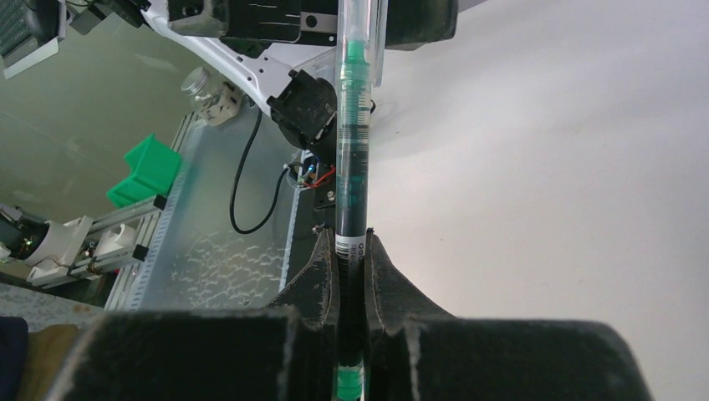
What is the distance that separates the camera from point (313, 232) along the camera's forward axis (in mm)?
526

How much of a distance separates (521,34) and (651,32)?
0.511ft

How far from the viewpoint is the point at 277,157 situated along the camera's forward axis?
26.40 inches

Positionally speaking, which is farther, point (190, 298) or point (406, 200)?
point (190, 298)

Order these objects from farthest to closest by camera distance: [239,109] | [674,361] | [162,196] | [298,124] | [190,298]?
[239,109] > [162,196] > [190,298] > [298,124] > [674,361]

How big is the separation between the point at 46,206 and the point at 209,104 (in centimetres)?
169.3

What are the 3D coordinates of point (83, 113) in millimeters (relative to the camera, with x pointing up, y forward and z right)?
(448, 1826, -1405)

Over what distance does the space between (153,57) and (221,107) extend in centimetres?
153.2

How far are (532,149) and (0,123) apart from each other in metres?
2.203

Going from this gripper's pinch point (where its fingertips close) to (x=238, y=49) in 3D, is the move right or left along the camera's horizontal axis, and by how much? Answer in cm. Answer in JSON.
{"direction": "left", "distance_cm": 10.6}

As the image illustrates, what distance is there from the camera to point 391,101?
59.4 cm

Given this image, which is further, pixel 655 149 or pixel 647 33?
pixel 647 33

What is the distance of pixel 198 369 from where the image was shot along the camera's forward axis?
31 mm

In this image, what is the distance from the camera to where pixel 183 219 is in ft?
2.382

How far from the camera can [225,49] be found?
17.78 inches

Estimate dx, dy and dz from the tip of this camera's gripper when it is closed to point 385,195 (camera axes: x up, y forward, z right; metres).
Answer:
(0.024, 0.352, 0.040)

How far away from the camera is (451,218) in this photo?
0.432 meters

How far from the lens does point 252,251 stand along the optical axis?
1.877 feet

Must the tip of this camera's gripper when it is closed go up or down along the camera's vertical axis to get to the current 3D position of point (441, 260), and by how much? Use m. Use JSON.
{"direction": "down", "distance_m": 0.051}

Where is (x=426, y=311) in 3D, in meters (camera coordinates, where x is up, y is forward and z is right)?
(-0.023, 0.074, 0.014)

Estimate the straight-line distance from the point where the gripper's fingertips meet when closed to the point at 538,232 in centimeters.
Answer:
29.3

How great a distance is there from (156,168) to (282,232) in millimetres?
427

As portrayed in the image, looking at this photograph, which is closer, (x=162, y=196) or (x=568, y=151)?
(x=568, y=151)

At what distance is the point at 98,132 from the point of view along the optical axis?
1.893 metres

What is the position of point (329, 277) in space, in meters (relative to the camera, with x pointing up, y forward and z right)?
(-0.021, 0.097, -0.007)

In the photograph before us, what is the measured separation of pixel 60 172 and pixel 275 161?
1813 mm

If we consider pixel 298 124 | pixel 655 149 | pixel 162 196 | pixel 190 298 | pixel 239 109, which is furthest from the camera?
pixel 239 109
